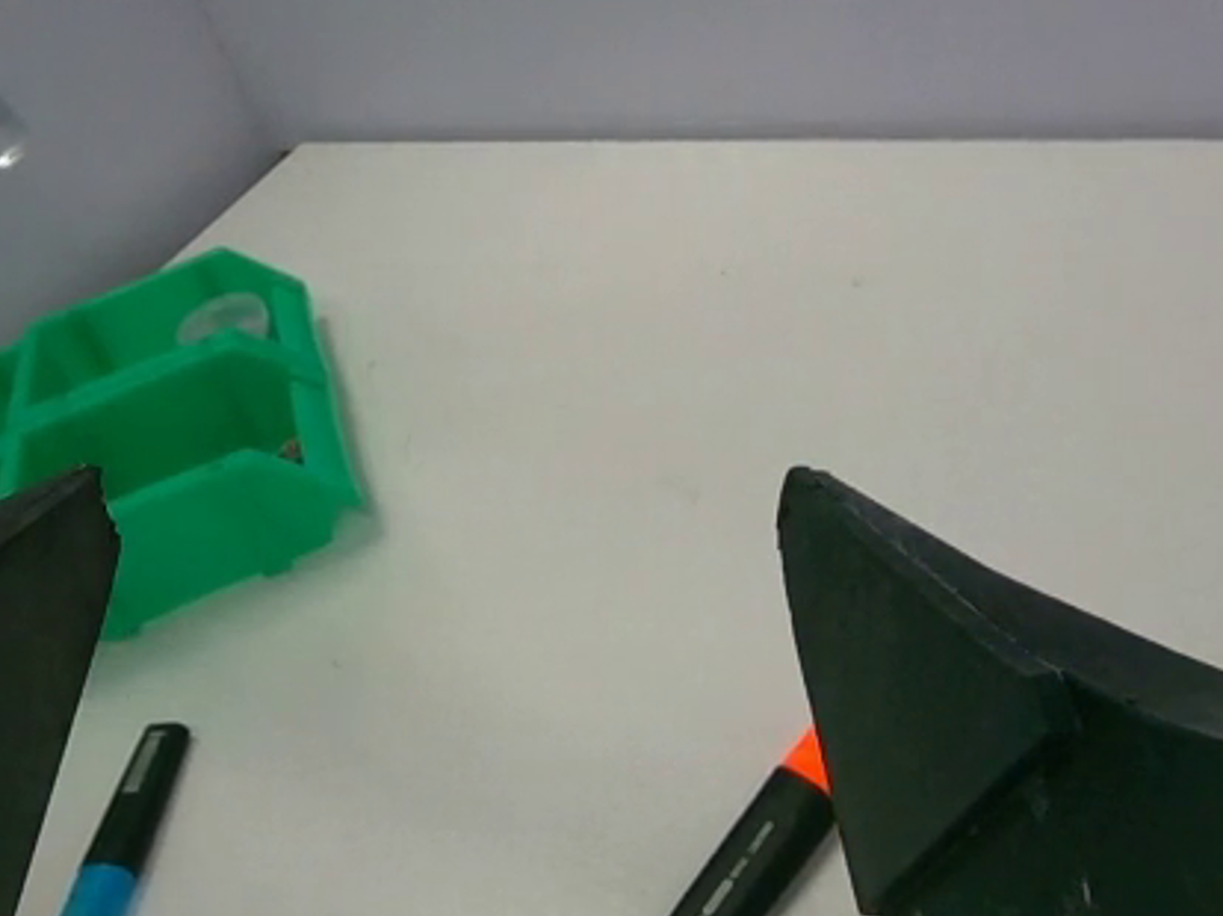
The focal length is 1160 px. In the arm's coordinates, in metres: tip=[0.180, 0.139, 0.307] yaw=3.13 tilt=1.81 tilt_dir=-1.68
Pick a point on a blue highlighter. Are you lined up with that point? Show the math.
Blue highlighter: pixel (110, 876)
Where the gripper would land if lowered straight down: below the image
Offset right in the image ≈ -0.267 m
Offset up in the image ≈ 0.150 m
Image right, in the arm's axes = (cos(yaw), sin(yaw)) = (cos(3.13), sin(3.13)) = (-1.000, 0.012)
Image up, in the arm's axes = (-sin(yaw), cos(yaw)) = (-0.012, -1.000)
Move = offset right · image right + offset up · image up = -0.267 · (-1.000, 0.012) + 0.150 · (-0.012, -1.000) = (0.265, -0.153) m
Goal = tip + move = (0.180, 0.139) + (0.265, -0.153) = (0.445, -0.014) m
Length of the move = √(0.265² + (-0.153)²) = 0.306 m
Lined up (within 0.02 m)? 0.306 ≥ 0.02, so no
